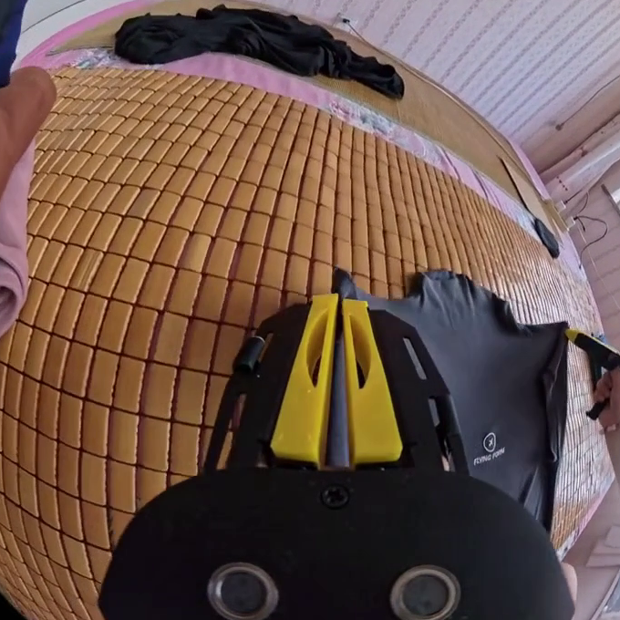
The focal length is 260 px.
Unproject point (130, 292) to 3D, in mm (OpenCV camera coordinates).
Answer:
(-154, -13, 191)

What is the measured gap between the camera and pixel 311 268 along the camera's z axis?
260 mm

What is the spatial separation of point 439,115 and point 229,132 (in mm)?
771

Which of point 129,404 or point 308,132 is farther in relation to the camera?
point 308,132

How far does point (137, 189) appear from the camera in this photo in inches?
8.66

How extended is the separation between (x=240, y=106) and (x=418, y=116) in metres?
0.532

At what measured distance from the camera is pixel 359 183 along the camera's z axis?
0.339 meters

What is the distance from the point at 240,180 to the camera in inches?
10.49

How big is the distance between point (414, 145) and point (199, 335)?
558 mm

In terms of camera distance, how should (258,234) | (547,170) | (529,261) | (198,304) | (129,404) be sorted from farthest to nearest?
(547,170) → (529,261) → (258,234) → (198,304) → (129,404)

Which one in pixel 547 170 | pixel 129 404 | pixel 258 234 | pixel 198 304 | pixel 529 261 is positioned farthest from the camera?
pixel 547 170

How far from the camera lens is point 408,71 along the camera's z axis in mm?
745

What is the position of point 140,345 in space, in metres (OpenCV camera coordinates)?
(-0.136, 0.029, 0.182)

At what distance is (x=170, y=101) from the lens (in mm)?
273

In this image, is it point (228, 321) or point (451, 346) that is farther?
point (451, 346)

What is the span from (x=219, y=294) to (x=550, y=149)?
7.336ft

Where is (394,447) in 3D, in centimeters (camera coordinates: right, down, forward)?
(2.1, 3.7, 6.1)

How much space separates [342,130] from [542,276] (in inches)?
24.60

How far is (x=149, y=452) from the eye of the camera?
0.521 feet

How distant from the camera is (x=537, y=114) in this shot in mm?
875

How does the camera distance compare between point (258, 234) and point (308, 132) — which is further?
point (308, 132)

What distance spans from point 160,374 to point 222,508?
166mm

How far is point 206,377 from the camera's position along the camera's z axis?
193mm
